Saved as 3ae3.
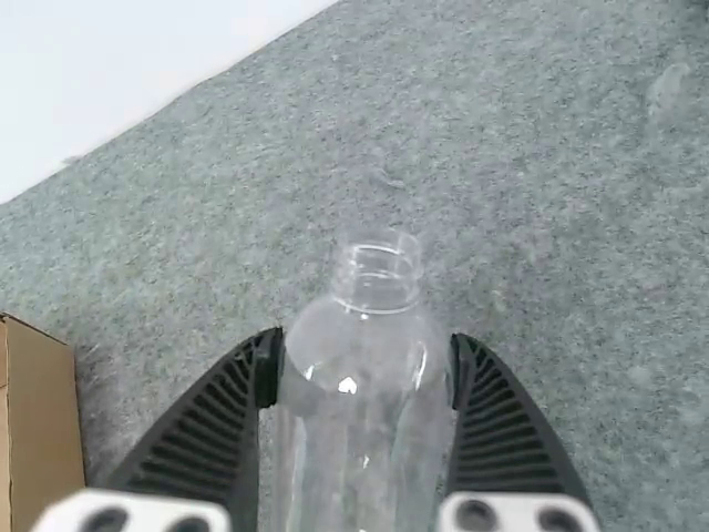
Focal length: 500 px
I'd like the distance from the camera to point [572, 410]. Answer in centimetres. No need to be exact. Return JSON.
{"answer_cm": 22}

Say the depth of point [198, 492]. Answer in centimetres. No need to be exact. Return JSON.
{"answer_cm": 8}

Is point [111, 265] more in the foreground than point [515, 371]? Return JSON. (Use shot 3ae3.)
{"answer": false}

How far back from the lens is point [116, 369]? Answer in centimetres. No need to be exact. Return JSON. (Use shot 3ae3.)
{"answer_cm": 30}

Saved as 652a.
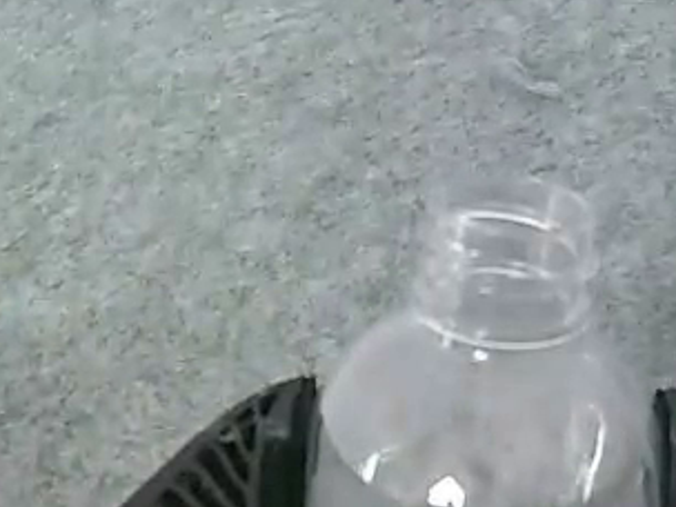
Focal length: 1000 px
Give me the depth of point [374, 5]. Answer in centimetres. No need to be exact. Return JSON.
{"answer_cm": 35}

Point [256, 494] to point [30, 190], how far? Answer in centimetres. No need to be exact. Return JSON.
{"answer_cm": 28}

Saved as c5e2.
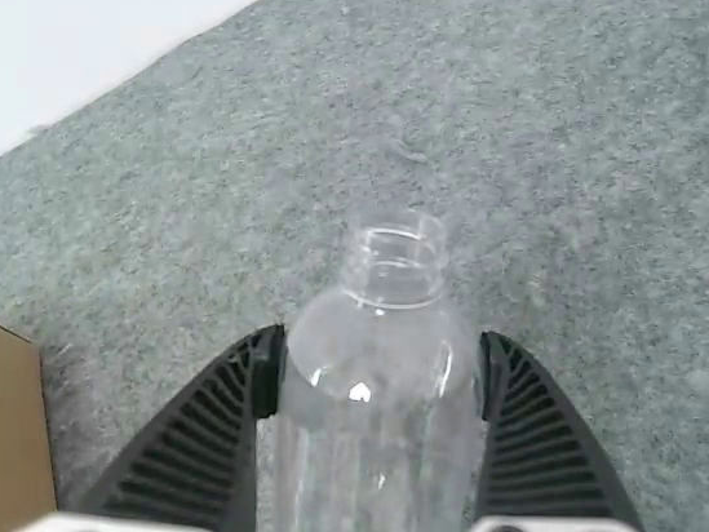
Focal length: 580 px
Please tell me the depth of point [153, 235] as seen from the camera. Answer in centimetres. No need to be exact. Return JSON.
{"answer_cm": 34}

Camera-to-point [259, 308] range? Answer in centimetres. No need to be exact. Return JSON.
{"answer_cm": 29}

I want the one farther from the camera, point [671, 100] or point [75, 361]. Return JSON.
{"answer": "point [75, 361]"}

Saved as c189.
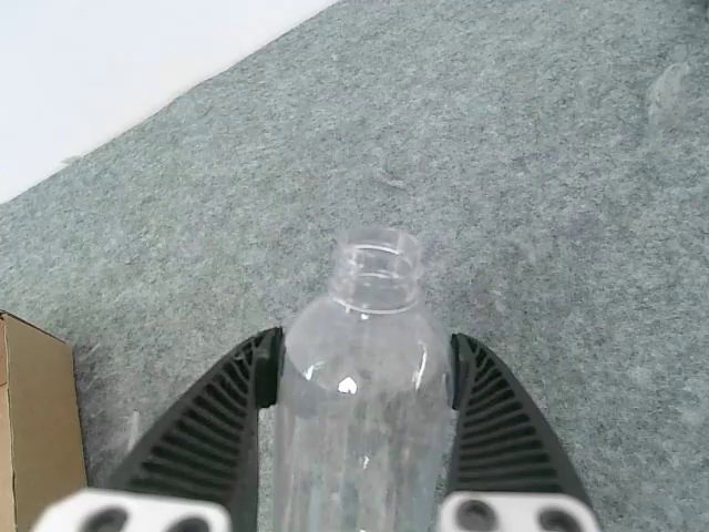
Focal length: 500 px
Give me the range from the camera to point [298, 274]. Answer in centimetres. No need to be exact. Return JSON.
{"answer_cm": 30}

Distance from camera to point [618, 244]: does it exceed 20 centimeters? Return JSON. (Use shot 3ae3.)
{"answer": true}

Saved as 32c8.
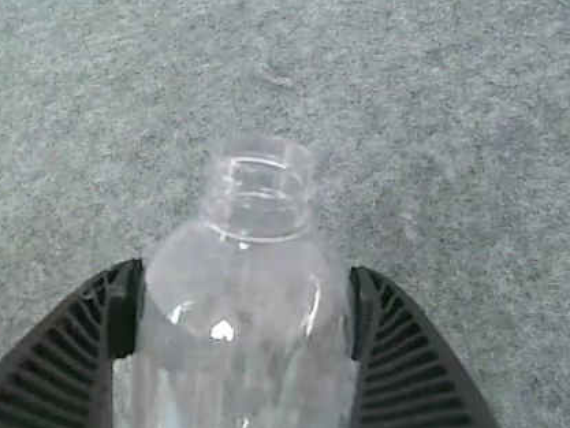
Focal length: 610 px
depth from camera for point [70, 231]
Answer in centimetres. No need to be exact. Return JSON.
{"answer_cm": 30}

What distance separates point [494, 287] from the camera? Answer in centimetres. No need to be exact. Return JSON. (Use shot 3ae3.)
{"answer_cm": 26}

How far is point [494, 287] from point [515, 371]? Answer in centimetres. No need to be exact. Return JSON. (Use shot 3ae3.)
{"answer_cm": 5}

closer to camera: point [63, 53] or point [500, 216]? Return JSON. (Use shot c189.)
{"answer": "point [500, 216]"}

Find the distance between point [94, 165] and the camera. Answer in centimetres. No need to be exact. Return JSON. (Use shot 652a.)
{"answer_cm": 37}

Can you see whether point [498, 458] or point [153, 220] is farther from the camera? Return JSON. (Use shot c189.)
{"answer": "point [153, 220]"}

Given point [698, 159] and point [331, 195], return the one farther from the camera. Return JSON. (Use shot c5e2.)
{"answer": "point [331, 195]"}

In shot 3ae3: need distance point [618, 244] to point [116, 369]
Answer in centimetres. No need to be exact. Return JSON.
{"answer_cm": 29}

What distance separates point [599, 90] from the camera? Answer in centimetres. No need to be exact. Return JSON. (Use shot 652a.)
{"answer_cm": 30}

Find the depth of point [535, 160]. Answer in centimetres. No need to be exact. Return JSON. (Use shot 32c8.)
{"answer_cm": 26}

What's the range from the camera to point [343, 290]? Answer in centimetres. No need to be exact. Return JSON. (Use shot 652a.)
{"answer_cm": 30}

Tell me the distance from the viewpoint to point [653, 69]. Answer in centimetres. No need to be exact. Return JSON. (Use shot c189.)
{"answer_cm": 30}

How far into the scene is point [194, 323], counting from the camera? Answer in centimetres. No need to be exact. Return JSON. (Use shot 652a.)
{"answer_cm": 31}

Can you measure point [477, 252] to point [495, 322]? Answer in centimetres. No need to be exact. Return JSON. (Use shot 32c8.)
{"answer_cm": 3}

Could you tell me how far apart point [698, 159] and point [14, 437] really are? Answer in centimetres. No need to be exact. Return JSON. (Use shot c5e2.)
{"answer_cm": 33}

